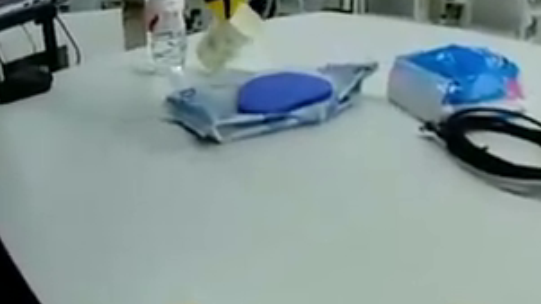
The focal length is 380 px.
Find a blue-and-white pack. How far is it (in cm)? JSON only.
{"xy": [230, 92], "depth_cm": 39.9}
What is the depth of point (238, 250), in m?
0.203
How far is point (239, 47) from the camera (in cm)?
48.0
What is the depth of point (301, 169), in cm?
28.6
